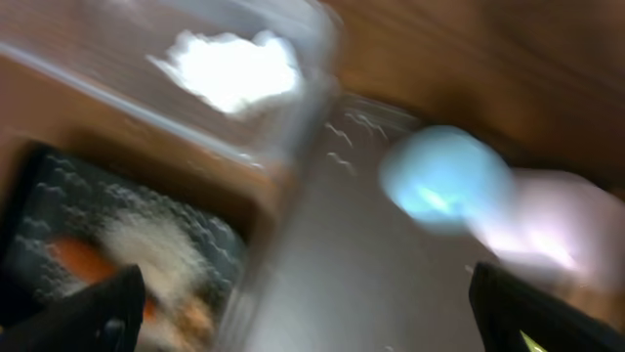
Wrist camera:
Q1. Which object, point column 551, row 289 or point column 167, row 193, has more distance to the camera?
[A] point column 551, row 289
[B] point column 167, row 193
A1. [B]

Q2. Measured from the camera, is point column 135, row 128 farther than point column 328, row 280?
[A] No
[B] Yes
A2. [B]

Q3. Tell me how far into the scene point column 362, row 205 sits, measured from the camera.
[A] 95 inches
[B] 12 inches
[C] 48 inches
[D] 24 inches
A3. [B]

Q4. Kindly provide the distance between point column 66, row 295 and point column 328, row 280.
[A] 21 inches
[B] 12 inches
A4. [B]

